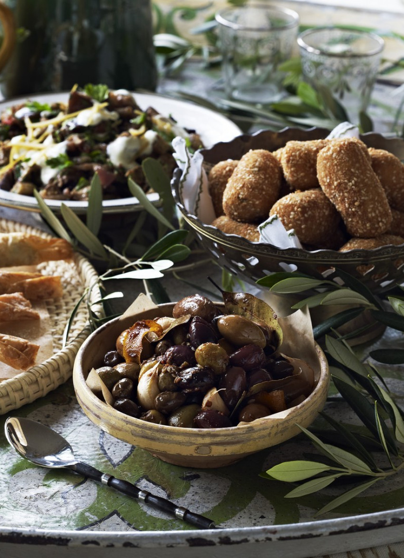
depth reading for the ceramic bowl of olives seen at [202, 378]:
61 centimetres
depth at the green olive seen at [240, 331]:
64 centimetres
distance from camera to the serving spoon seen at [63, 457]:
64 centimetres
